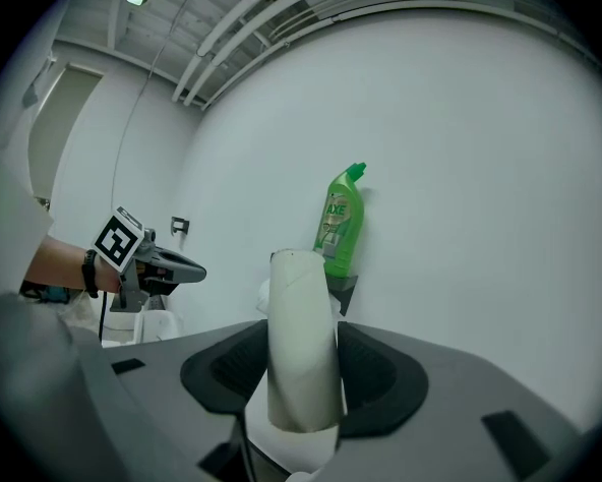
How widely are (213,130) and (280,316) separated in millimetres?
1621

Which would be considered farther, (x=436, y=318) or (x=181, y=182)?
(x=181, y=182)

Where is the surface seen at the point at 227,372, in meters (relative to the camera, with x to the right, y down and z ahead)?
(-0.038, 0.067, 0.059)

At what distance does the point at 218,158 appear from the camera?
0.84 m

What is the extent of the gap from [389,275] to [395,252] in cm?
4.4

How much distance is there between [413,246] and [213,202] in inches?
34.56

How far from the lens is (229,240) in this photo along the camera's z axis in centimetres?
59.8

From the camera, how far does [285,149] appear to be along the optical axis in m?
0.48

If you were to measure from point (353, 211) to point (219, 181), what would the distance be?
77.2 cm

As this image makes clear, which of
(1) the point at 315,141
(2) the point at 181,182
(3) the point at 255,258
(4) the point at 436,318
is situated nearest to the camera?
(4) the point at 436,318

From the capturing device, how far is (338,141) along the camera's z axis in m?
0.37

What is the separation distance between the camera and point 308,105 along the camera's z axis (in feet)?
1.51

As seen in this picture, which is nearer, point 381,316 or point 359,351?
point 359,351

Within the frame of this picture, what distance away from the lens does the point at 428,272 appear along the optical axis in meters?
0.23

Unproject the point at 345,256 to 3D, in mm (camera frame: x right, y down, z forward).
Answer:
(81, 29, 273)

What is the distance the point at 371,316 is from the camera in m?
0.27

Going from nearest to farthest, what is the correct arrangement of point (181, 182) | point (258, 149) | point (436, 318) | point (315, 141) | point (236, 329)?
point (236, 329) → point (436, 318) → point (315, 141) → point (258, 149) → point (181, 182)

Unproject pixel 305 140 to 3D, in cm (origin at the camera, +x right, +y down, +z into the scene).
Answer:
(1.4, -31.6, 43.7)

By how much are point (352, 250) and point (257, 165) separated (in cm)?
50.0

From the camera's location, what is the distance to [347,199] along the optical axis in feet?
0.91

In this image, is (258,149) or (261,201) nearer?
(261,201)

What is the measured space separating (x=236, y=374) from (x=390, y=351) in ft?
0.27

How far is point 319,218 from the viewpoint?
371 mm
